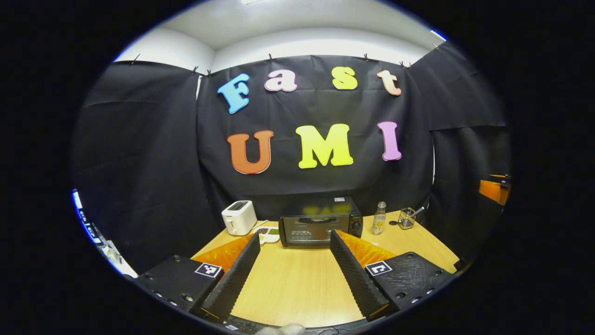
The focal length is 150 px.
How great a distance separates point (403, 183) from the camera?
31.87 inches

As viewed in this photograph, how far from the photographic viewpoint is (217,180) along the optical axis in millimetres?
876

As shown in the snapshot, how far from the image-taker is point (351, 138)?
842 mm

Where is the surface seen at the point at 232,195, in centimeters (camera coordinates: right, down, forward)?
(-41.3, 18.3, 89.5)

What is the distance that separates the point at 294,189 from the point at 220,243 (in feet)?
1.781

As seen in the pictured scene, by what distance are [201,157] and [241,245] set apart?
3.048ft

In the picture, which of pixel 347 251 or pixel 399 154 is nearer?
pixel 347 251

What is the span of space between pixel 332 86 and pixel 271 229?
41.51 inches

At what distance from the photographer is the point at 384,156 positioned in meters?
0.807

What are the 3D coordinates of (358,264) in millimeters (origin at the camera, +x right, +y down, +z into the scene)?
(42, 71, 74)

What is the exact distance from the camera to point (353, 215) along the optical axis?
0.488 meters

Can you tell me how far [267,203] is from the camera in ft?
2.912

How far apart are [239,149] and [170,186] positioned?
1.659 feet

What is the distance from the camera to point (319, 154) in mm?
864

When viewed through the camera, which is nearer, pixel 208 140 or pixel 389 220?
pixel 389 220

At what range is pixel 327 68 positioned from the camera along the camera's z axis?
0.809m

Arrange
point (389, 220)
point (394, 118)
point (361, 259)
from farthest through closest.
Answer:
point (394, 118) → point (389, 220) → point (361, 259)

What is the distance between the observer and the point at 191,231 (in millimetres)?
700

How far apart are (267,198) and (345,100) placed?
0.865 meters

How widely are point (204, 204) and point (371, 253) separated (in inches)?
40.47

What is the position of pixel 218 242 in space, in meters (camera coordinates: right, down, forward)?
(-0.383, 0.403, 0.582)

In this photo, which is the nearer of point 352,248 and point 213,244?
point 352,248

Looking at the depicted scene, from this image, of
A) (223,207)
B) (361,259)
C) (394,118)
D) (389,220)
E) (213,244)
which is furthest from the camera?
(223,207)
